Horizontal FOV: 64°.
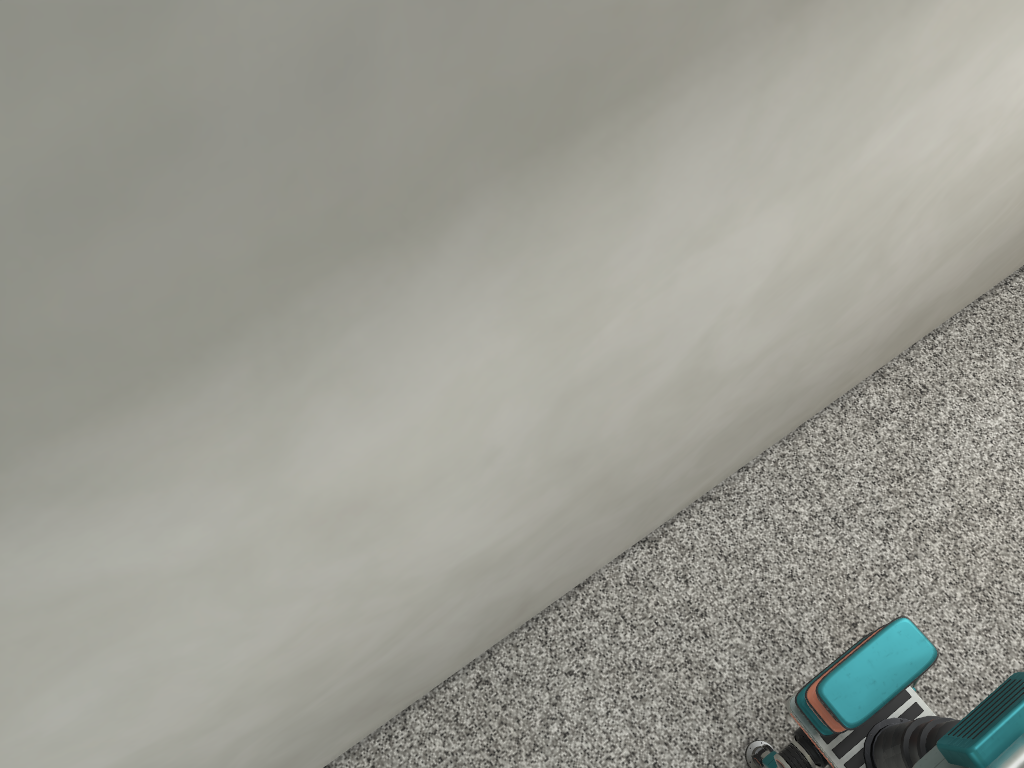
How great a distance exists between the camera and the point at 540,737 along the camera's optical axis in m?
2.654

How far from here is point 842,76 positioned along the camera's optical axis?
116.9 centimetres

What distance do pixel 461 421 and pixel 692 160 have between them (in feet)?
1.679

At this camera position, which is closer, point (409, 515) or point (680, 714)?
point (409, 515)

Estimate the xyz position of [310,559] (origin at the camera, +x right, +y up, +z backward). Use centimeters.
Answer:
(-32.6, -28.4, -133.1)

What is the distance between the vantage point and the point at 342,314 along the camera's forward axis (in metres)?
0.889

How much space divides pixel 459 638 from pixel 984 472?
2.035 m

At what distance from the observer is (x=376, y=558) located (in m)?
1.507

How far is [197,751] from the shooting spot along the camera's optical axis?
1733 millimetres

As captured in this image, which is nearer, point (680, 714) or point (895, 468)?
point (680, 714)

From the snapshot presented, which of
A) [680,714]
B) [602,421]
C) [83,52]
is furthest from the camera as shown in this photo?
[680,714]

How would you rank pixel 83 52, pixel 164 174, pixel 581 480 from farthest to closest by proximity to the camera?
pixel 581 480
pixel 164 174
pixel 83 52

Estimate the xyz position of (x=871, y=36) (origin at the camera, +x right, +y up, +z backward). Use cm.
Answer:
(49.4, 47.8, -113.1)

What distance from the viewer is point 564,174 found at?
94.0 cm

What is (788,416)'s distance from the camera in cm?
286.0

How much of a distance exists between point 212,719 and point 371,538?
0.577 meters

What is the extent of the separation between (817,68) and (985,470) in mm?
2455

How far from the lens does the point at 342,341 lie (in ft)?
3.041

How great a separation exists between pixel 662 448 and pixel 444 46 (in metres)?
1.591

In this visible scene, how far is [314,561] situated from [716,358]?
0.982 meters

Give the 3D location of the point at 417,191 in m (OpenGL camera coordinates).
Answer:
(-0.093, 0.190, -0.811)

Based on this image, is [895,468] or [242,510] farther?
[895,468]

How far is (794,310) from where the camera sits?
1916 mm
